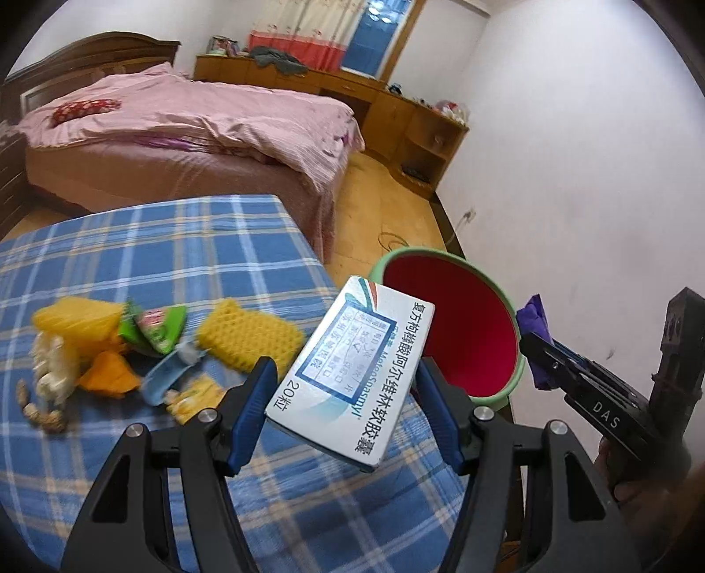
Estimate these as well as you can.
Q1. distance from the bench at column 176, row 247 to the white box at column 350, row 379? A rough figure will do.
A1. Somewhere around 27 centimetres.

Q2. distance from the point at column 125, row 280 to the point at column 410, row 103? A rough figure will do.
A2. Somewhere around 289 centimetres.

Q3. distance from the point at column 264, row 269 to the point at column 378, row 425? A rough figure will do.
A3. Somewhere around 24 centimetres.

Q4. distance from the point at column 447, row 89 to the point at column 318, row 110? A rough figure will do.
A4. Somewhere around 224 centimetres.

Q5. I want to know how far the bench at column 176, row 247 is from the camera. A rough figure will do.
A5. Maybe 26 centimetres.

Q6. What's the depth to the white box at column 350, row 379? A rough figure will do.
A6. It's 10 centimetres away.

